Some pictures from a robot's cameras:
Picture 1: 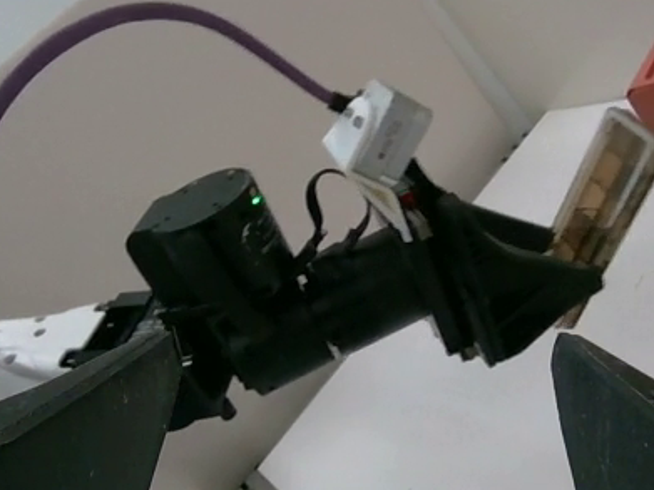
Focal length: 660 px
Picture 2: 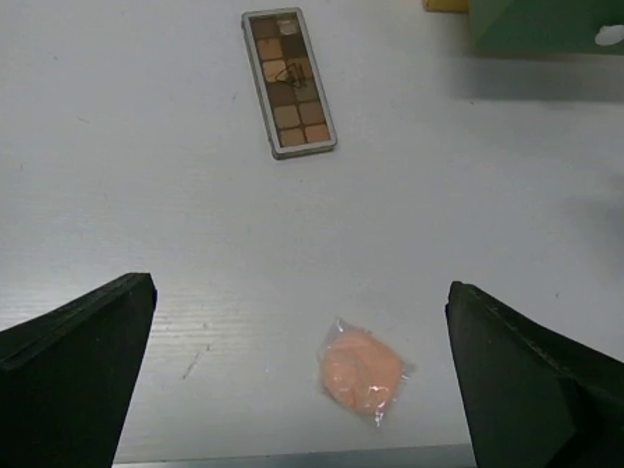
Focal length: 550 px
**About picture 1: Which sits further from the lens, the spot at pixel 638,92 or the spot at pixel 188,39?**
the spot at pixel 188,39

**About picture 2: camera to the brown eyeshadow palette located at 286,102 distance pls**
44 centimetres

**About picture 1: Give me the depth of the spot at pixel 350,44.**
96 centimetres

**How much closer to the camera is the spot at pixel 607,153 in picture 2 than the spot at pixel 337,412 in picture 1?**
34 centimetres

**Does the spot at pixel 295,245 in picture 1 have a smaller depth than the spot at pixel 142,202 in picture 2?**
no

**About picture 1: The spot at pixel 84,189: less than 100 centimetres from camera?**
yes

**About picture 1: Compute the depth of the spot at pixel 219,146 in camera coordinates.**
88 centimetres

